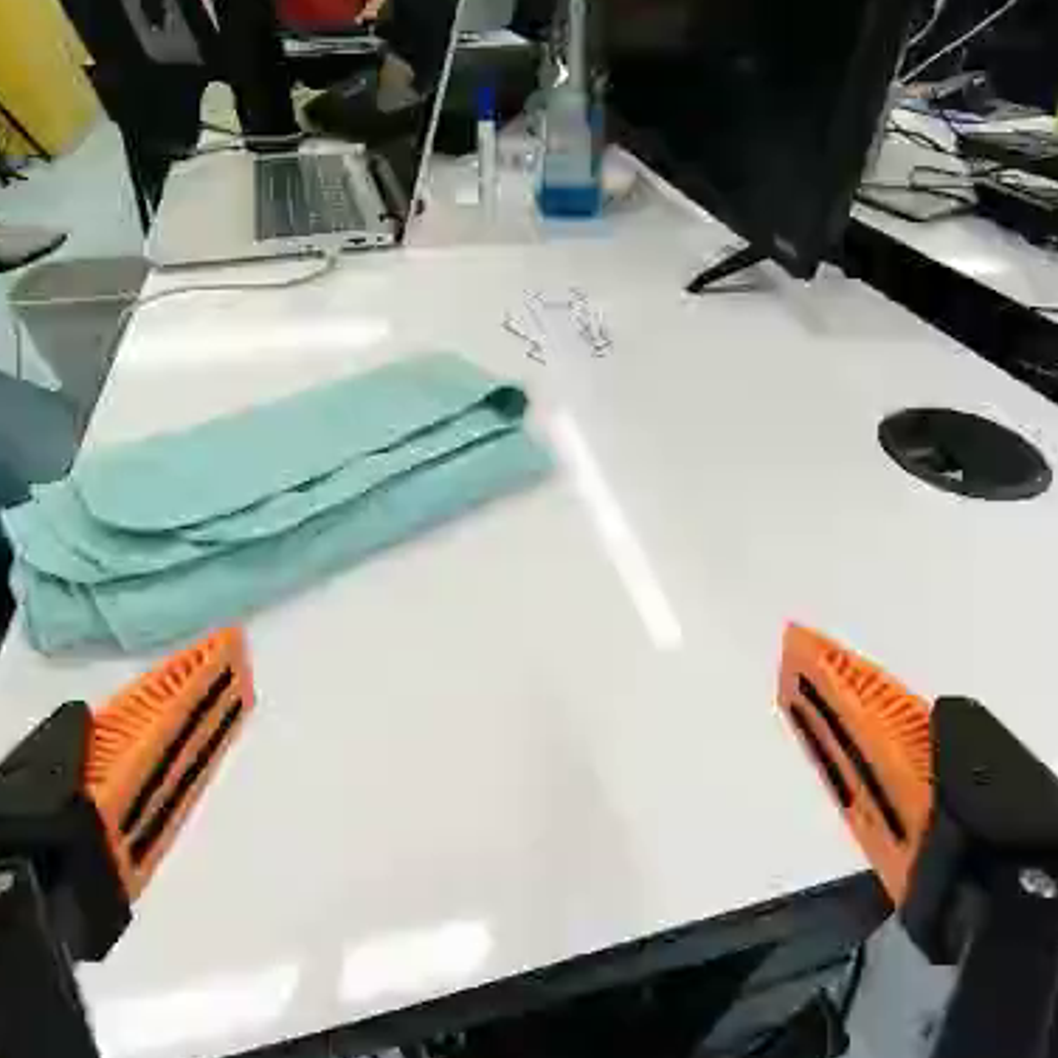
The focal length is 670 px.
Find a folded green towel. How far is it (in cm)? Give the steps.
Location: (285, 496)
Edge pixels: (19, 585), (523, 417)
Apparent size = √((523 - 19)² + (585 - 417)²) = 531 px
True size ≈ 25.1 cm
Distance = focal length · true size / apparent size = 670 · 25.1 / 531 = 31.7 cm
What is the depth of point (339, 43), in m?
1.661
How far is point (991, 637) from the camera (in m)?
0.286
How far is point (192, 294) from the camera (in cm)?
55.3
